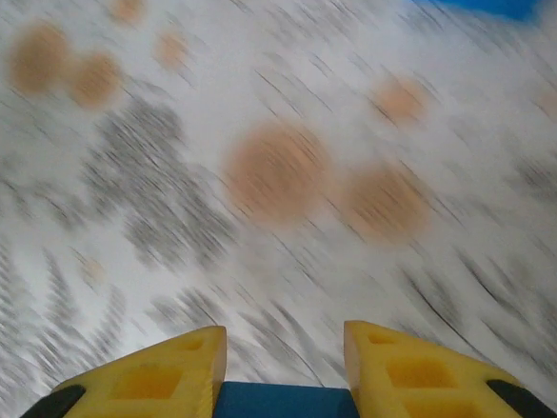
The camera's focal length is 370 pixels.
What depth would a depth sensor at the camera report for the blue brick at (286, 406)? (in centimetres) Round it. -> 8
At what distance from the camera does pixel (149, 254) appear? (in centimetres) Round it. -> 16
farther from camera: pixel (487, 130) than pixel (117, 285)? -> No
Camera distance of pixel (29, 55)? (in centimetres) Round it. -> 19
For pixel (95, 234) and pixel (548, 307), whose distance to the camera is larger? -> pixel (95, 234)
